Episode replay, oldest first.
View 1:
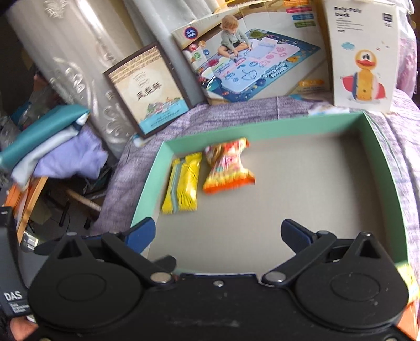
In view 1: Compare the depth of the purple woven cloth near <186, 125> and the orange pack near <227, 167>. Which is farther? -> the purple woven cloth
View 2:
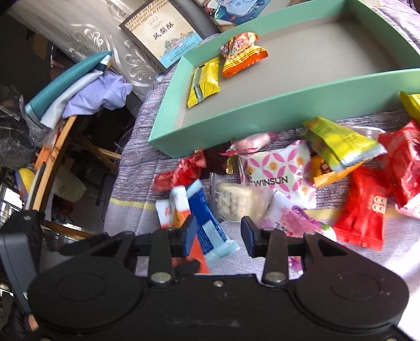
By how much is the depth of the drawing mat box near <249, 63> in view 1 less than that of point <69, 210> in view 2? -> 170.2 centimetres
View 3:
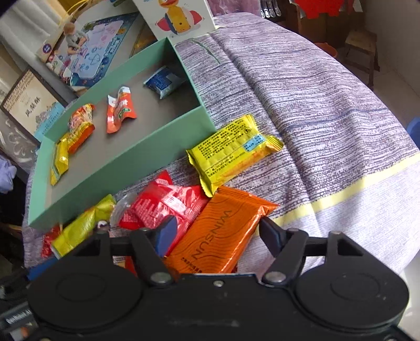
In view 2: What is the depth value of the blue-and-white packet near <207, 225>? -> 20.3 centimetres
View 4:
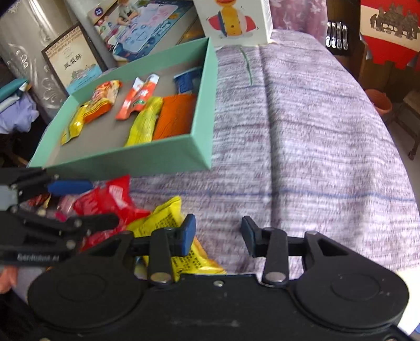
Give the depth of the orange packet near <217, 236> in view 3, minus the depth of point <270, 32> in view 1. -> -17.1 centimetres
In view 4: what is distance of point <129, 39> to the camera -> 40.8 centimetres
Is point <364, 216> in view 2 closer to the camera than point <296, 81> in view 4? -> yes
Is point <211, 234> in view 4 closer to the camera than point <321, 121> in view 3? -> yes
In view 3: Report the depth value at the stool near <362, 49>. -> 55.9 centimetres
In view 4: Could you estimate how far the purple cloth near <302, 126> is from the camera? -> 20.8 centimetres
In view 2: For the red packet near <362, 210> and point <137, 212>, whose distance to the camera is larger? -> point <137, 212>
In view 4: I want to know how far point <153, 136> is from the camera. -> 22.9 centimetres
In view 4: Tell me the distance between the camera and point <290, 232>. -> 15.4 centimetres
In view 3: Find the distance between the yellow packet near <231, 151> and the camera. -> 19.5 centimetres
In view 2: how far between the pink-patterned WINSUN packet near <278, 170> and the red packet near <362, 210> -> 8.5 centimetres
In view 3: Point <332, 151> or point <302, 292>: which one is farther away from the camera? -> point <332, 151>
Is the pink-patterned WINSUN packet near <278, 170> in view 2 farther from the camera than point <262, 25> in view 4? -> no
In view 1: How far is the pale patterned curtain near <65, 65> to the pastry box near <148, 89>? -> 25.3 centimetres
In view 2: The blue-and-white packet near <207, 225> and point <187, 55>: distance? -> 36.3 centimetres
